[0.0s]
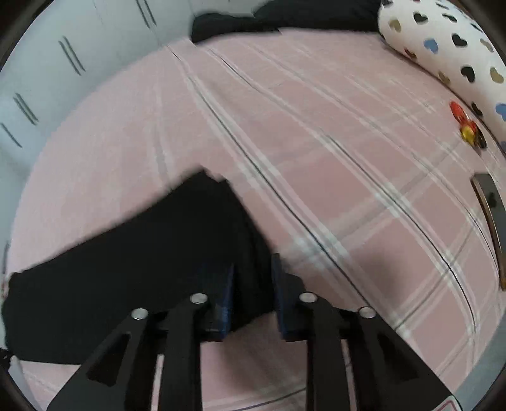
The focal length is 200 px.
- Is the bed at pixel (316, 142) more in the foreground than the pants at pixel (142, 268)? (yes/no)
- No.
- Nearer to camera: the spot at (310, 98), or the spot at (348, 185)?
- The spot at (348, 185).
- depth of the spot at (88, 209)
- Around 203 mm.
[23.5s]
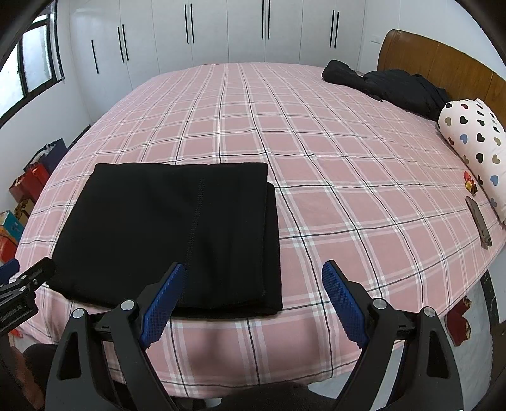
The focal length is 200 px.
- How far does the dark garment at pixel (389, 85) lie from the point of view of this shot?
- Around 717 mm.
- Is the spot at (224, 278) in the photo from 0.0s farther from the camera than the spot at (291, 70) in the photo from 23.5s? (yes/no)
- No.
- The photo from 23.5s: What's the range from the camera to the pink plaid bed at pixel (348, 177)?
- Around 320 mm.
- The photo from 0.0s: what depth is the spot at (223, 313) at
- Around 72 mm.
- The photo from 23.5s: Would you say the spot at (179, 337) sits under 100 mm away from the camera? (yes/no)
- No.
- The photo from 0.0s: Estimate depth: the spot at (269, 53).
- Around 337 mm.
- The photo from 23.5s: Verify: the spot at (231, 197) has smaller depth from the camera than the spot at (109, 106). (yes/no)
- Yes.
